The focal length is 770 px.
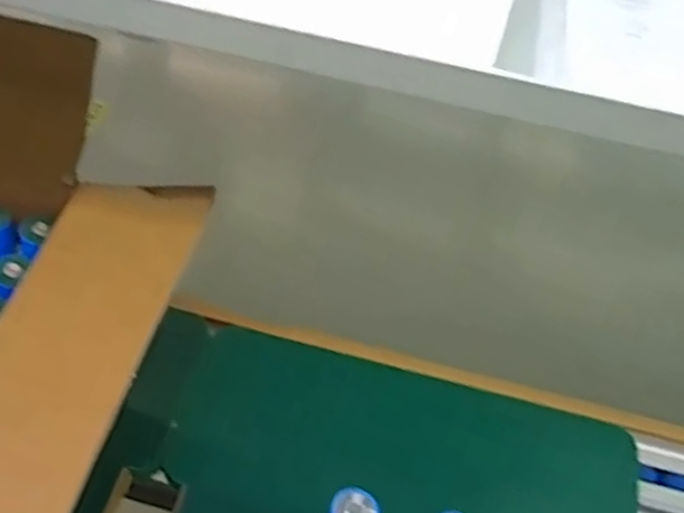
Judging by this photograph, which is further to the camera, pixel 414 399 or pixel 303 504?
pixel 414 399

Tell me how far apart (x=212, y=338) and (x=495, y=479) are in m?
0.36

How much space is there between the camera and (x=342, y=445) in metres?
0.92

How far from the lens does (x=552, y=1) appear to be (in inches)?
17.35

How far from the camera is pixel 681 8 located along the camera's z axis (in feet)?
1.46

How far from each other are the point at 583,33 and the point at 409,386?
0.58 metres

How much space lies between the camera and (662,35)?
16.91 inches

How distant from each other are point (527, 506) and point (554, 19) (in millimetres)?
596

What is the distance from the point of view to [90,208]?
69.0cm

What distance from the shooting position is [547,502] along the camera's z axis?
85.8 cm

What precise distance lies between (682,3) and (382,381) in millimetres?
582

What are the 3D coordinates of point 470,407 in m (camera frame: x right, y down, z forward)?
(0.152, 0.181, 0.928)

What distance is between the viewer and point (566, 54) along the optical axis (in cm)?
41.4

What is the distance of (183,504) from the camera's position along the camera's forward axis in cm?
77.8

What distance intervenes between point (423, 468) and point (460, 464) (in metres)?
0.04

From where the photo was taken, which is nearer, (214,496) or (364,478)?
(214,496)

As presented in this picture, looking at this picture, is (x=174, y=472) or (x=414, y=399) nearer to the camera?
(x=174, y=472)

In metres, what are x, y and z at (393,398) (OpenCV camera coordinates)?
(0.060, 0.171, 0.929)

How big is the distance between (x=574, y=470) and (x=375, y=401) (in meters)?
0.23

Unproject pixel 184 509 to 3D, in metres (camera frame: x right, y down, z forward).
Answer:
(-0.162, 0.260, 0.775)

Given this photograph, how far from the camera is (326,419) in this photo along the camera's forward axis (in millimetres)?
926
